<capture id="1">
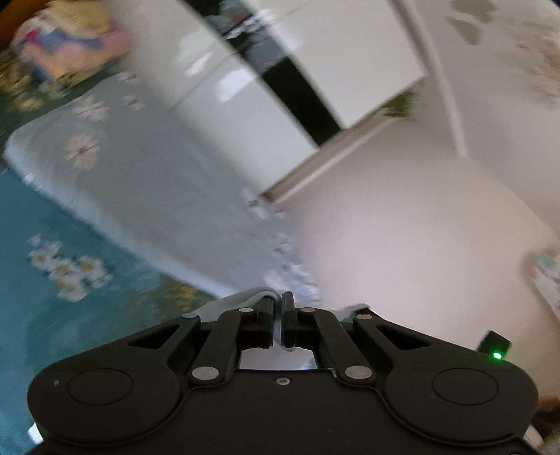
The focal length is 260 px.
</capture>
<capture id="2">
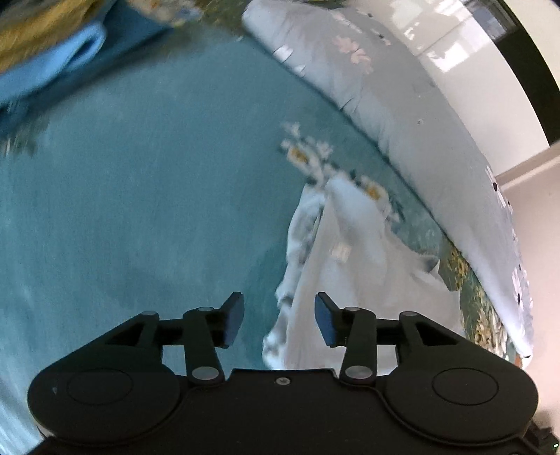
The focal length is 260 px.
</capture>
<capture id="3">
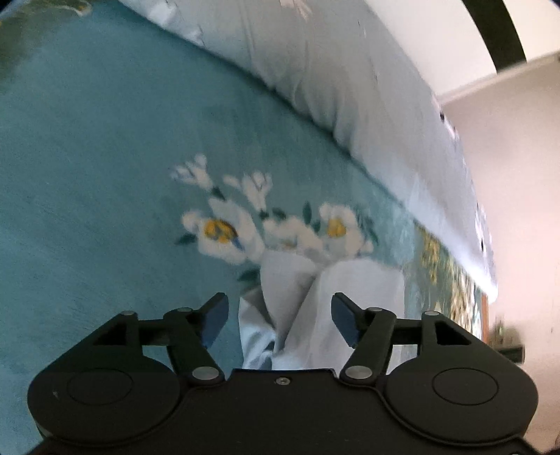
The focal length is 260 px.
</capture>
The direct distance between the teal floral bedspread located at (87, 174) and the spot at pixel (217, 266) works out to 0.1 metres.
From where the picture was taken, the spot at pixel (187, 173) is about 0.2 metres away.
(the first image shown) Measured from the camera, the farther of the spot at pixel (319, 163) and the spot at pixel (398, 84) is the spot at pixel (319, 163).
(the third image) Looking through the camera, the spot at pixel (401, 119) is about 0.4 metres away.
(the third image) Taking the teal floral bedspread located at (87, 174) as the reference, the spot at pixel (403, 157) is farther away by 0.2 metres.
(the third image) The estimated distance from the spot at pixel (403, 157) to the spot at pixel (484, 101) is 3.1 metres.
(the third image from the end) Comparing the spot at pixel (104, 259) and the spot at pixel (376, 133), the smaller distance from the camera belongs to the spot at pixel (104, 259).
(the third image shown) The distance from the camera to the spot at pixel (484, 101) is 2.1 metres.
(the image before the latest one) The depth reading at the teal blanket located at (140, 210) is 0.2 metres.
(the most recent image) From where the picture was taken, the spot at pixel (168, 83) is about 0.2 metres away.
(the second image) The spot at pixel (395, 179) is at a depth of 0.4 metres.
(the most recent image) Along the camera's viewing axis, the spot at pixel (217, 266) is 0.2 metres out.
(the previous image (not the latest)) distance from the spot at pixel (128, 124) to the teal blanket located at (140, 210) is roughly 0.1 metres
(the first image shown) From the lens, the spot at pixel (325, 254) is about 2.8 metres away.
